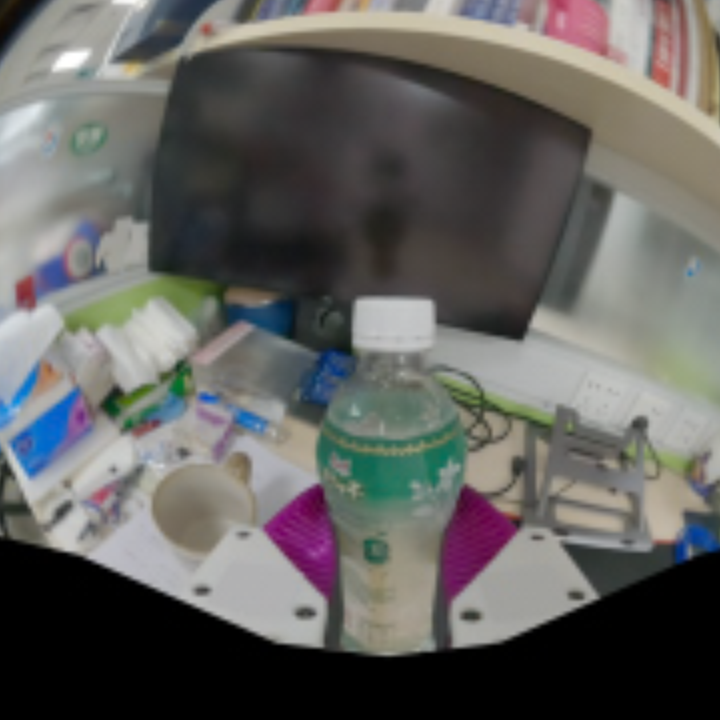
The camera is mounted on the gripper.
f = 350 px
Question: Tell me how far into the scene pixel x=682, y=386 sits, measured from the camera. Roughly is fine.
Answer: 43 cm

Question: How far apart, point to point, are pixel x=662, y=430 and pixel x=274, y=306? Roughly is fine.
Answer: 73 cm

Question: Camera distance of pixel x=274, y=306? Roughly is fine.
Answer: 54 cm

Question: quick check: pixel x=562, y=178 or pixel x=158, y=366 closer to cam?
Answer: Pixel x=562, y=178

